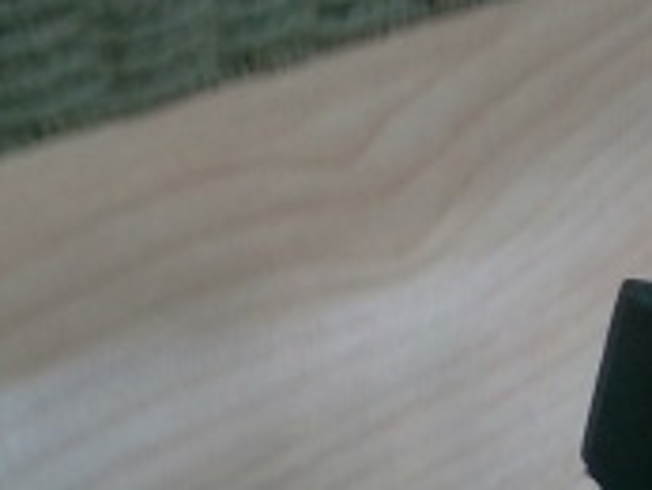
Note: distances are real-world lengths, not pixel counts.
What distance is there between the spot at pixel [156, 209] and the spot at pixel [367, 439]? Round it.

About 6cm apart.

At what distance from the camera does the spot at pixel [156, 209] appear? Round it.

17cm, roughly.

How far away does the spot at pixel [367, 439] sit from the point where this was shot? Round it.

About 15cm from the camera.

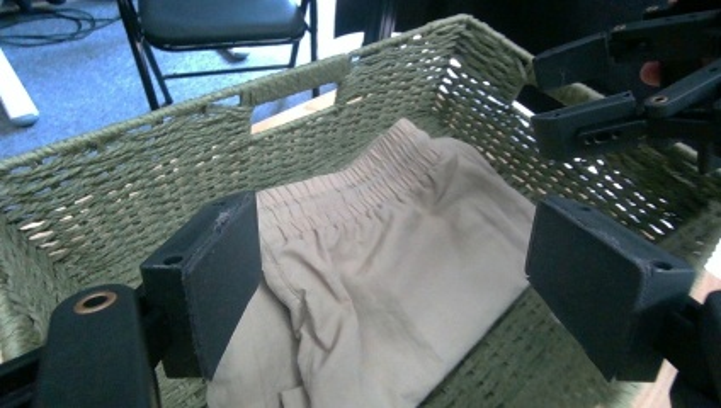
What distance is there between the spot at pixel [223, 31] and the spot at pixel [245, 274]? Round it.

About 89cm apart.

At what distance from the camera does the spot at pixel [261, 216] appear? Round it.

25cm, roughly.

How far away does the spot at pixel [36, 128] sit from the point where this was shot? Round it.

About 114cm from the camera.

